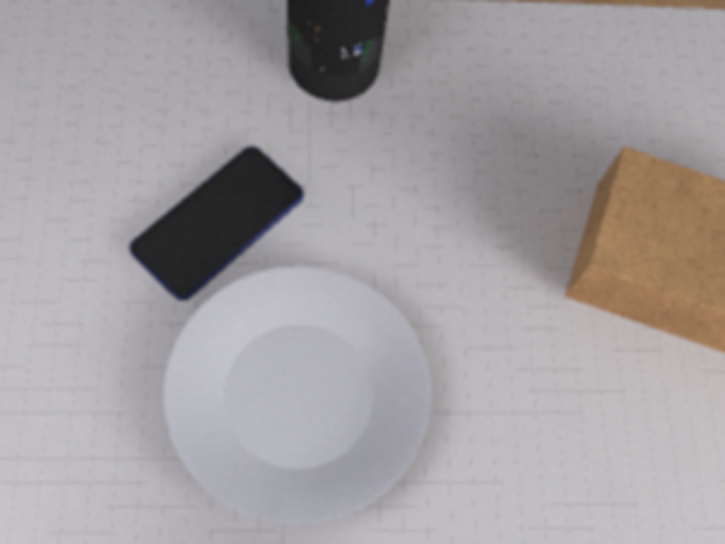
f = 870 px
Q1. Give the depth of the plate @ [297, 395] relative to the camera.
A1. Around 70.8 centimetres

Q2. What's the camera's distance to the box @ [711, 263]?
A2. Around 70.9 centimetres

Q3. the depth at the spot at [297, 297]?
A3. Around 73.3 centimetres

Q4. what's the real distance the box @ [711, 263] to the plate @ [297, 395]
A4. Around 35.3 centimetres

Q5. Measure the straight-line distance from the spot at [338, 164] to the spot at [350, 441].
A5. Around 25.5 centimetres

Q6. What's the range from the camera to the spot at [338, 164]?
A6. Around 80.0 centimetres

